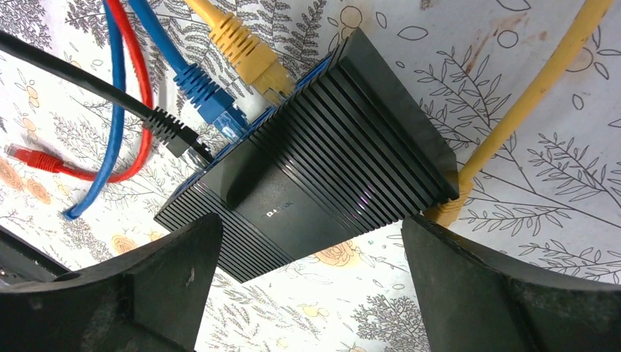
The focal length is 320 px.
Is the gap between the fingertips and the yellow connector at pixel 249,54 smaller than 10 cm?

yes

